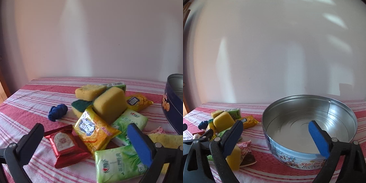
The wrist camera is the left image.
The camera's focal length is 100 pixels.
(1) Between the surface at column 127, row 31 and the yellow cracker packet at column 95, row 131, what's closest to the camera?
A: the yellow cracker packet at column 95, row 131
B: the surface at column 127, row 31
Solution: A: the yellow cracker packet at column 95, row 131
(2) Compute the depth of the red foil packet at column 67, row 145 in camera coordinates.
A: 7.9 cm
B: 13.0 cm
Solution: B: 13.0 cm
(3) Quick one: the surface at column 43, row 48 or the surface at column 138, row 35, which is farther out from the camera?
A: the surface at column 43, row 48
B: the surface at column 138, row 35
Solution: A: the surface at column 43, row 48
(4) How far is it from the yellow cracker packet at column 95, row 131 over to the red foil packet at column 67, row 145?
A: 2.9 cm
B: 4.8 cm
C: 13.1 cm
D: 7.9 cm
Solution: B: 4.8 cm
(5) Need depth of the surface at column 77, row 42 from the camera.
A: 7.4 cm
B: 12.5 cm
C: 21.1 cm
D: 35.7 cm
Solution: D: 35.7 cm
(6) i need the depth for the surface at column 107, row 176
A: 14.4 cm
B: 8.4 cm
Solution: B: 8.4 cm
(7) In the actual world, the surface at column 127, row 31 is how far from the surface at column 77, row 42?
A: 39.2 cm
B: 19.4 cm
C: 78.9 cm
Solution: B: 19.4 cm
